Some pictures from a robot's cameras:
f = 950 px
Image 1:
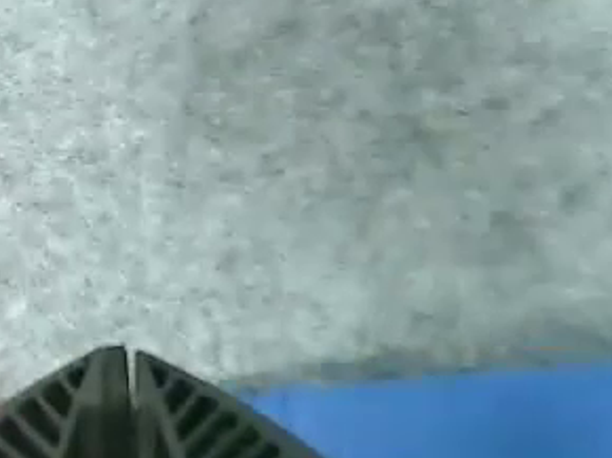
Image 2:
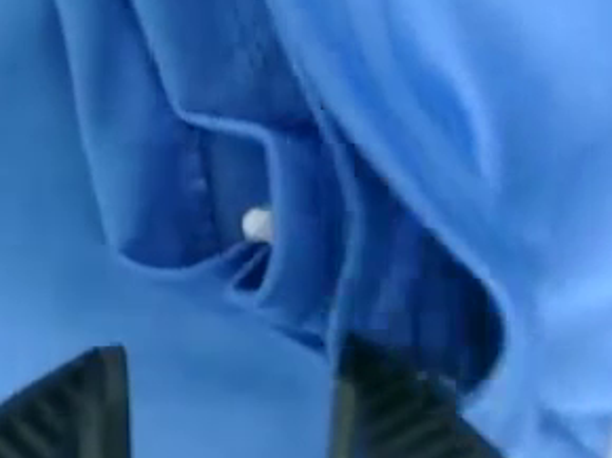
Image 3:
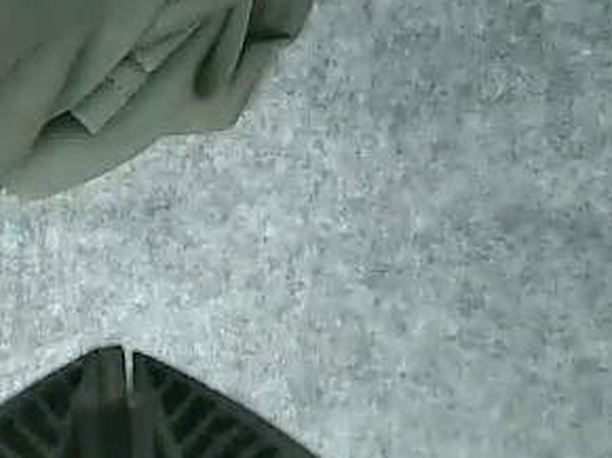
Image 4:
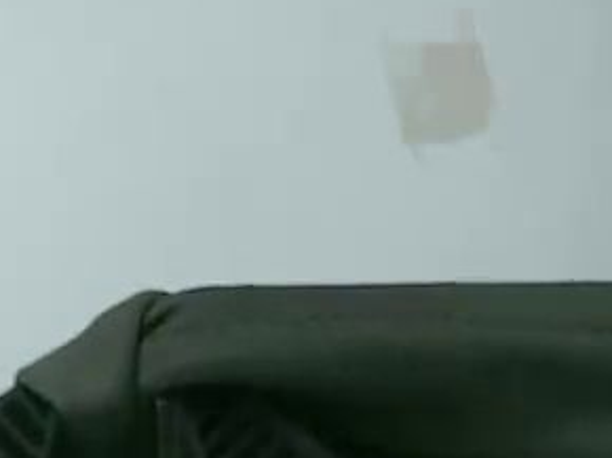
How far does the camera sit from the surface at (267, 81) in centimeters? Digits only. 54.9
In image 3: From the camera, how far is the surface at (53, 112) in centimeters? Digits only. 19.7
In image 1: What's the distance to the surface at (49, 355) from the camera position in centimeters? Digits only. 19.7
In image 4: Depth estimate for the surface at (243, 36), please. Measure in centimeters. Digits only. 54.1
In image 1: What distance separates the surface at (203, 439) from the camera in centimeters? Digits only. 11.0
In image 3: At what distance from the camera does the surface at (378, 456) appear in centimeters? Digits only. 26.3
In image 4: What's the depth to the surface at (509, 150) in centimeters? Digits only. 58.5
